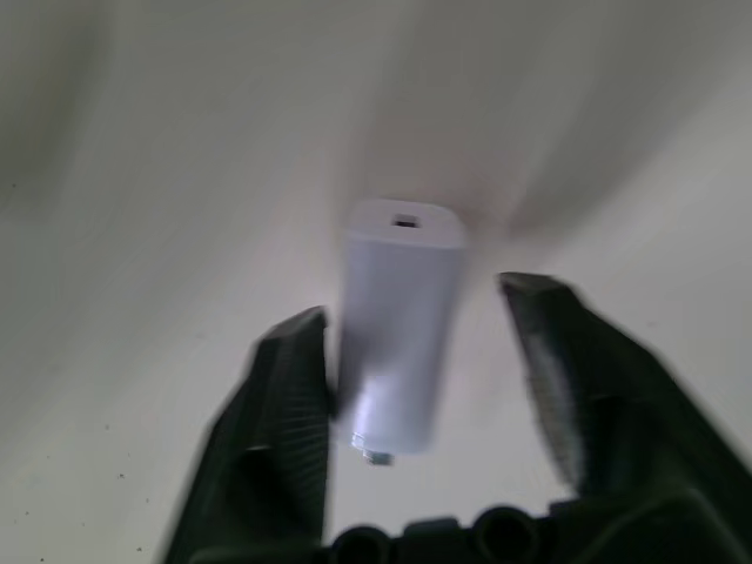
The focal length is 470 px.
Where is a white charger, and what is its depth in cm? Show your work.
Position in the image: (398, 334)
Edge pixels: (341, 325), (447, 339)
Size in the image = sqrt((447 - 341)**2 + (339 - 325)**2) = 107 px
Physical size ~ 2.1 cm
Depth = focal length * physical size / size in the image = 470 * 2.1 / 107 = 9.2 cm
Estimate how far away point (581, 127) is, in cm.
10.4
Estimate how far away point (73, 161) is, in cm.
11.6
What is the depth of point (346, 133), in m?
0.11
